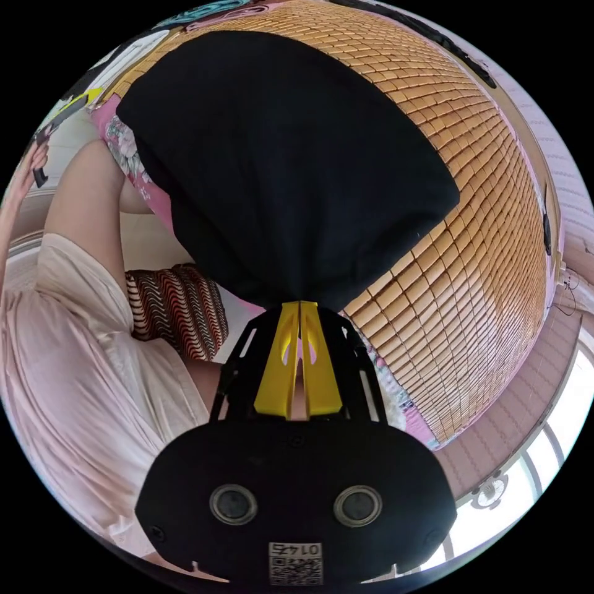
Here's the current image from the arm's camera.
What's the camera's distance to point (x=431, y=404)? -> 32.2 cm.
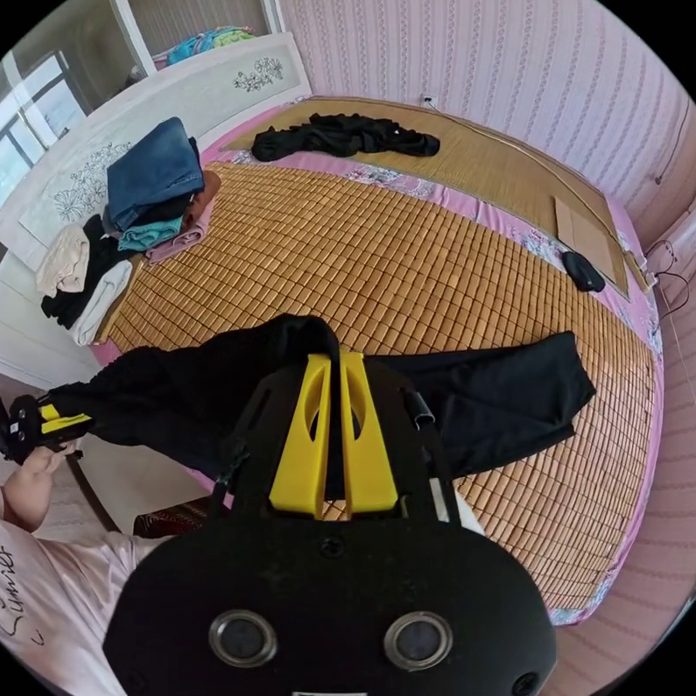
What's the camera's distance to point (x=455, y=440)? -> 41.9 cm.
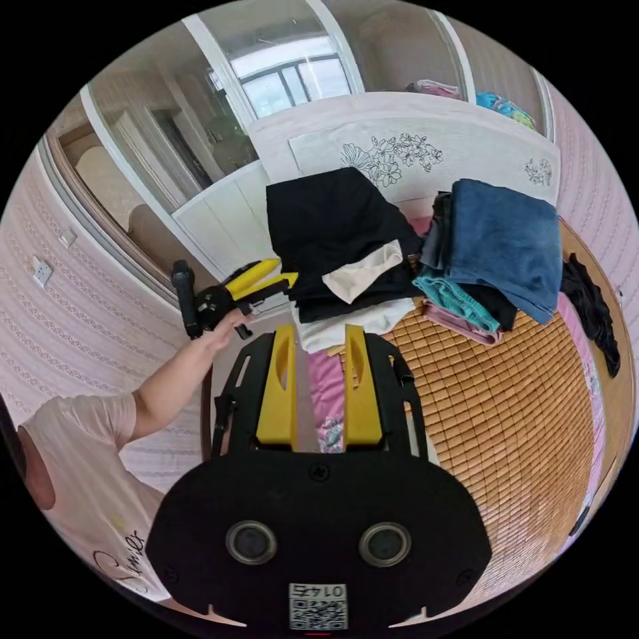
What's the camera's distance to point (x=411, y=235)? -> 38.7 cm.
